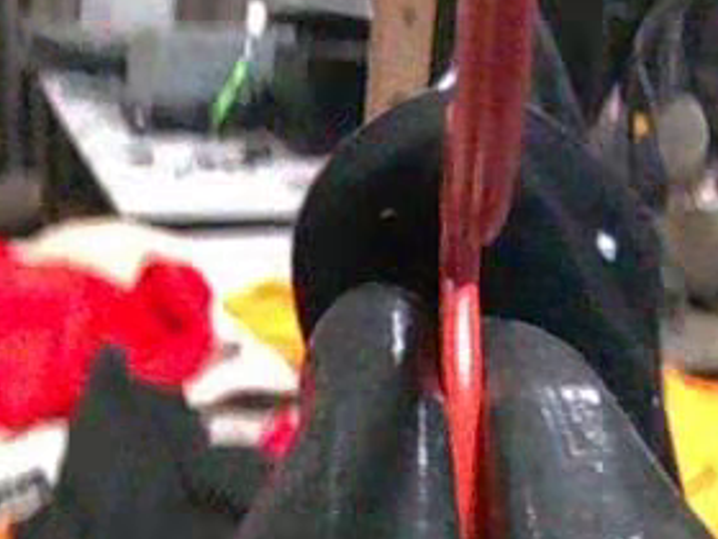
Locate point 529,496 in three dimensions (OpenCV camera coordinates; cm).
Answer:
(1.1, 1.4, 6.6)

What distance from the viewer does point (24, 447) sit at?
23.80 inches

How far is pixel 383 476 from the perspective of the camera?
6.6 centimetres

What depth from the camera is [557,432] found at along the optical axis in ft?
0.230

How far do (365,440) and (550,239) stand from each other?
47 mm

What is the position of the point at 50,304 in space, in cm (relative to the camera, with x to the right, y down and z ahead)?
(-21.5, 2.4, 72.5)

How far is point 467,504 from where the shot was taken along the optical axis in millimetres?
71

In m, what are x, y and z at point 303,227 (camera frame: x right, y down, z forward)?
(-0.006, -0.005, 0.115)

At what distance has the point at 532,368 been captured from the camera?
0.077 m

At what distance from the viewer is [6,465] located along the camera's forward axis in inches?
23.21

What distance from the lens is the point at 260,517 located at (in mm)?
68

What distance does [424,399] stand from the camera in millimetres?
74

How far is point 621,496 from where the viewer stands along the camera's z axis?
0.065 m
